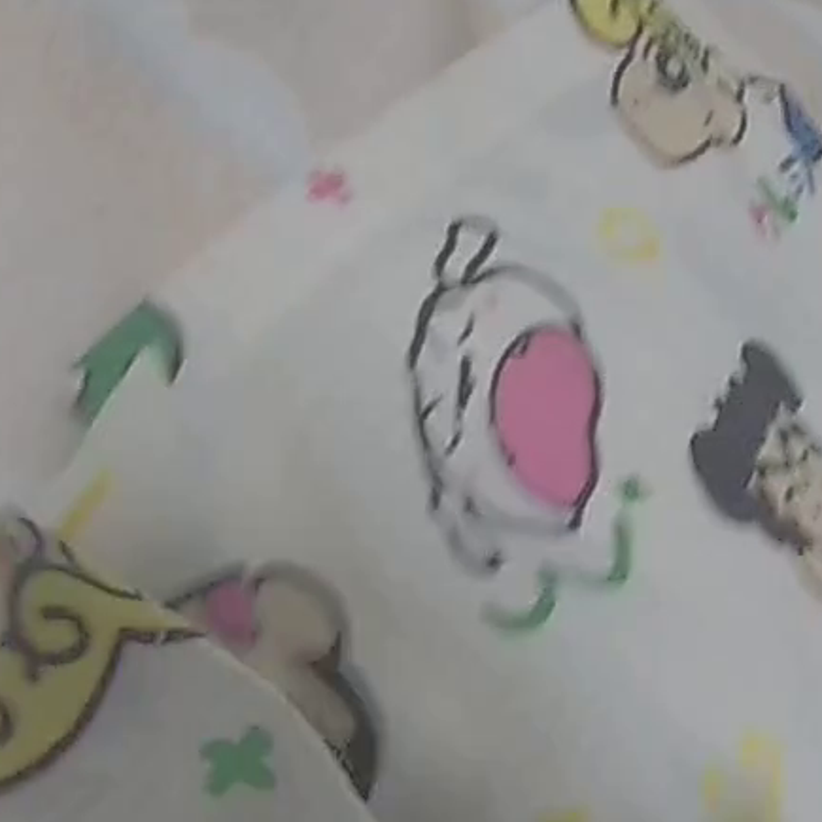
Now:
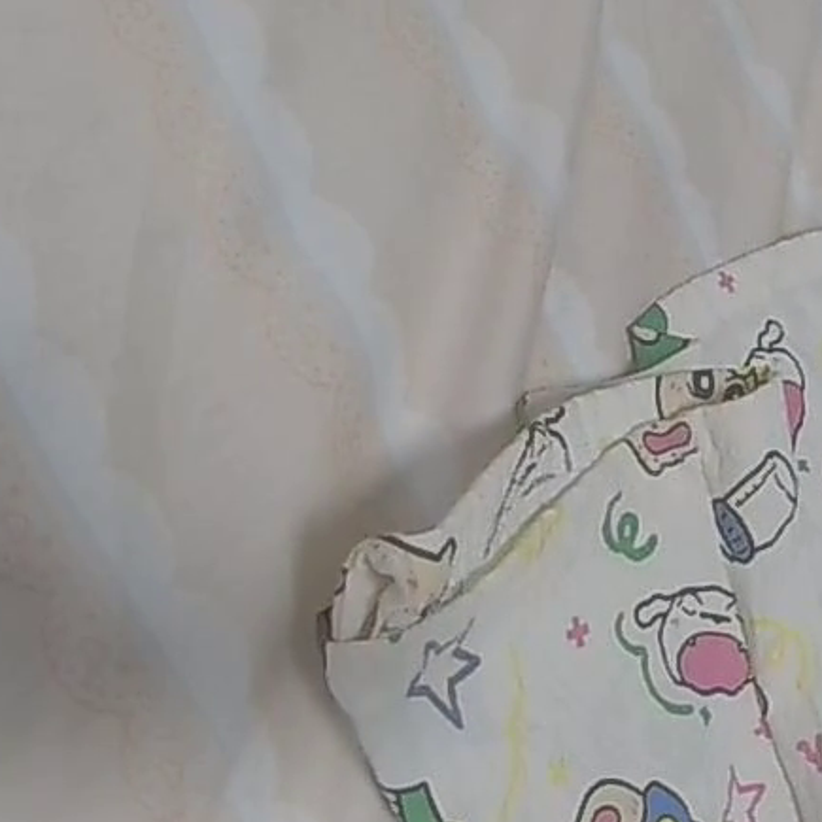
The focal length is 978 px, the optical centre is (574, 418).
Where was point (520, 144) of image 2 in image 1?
out of view
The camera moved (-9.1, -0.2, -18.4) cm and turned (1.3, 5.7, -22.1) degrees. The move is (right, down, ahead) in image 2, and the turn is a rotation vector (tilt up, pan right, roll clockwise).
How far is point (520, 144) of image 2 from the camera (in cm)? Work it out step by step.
In image 1: out of view, so can't triangulate
Depth ≈ 28.0 cm
